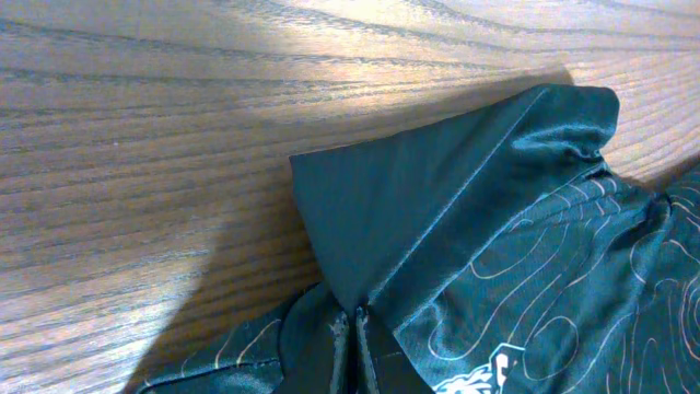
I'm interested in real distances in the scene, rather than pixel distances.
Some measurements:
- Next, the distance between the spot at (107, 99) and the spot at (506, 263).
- About 190mm.
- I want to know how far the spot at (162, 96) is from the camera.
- About 123mm.
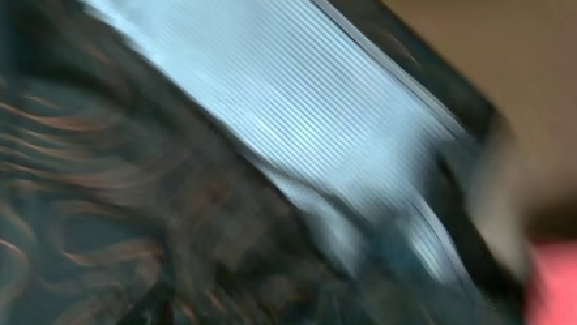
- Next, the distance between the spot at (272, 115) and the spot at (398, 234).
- About 86mm.
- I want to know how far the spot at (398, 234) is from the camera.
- About 216mm.
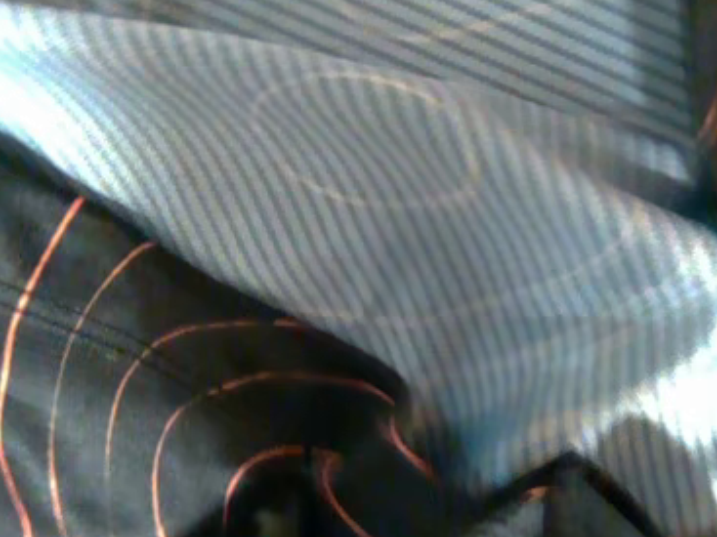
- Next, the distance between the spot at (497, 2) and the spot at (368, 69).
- About 18mm.
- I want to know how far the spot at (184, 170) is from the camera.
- About 91mm.
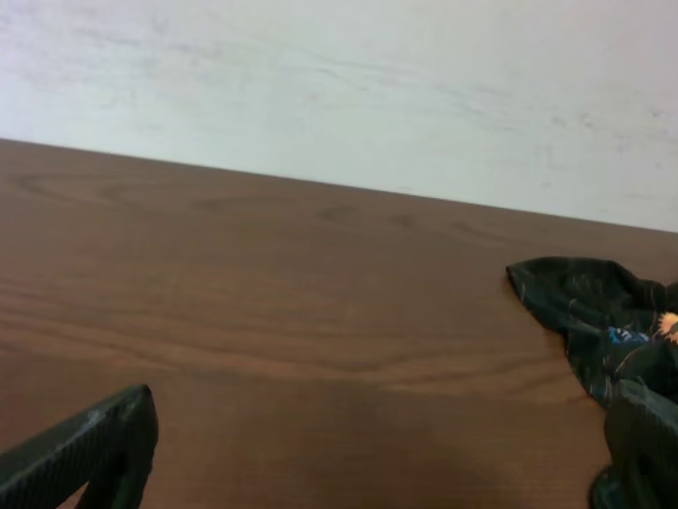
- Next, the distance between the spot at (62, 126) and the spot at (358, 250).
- About 408mm.
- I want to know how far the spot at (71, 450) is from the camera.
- About 74mm.
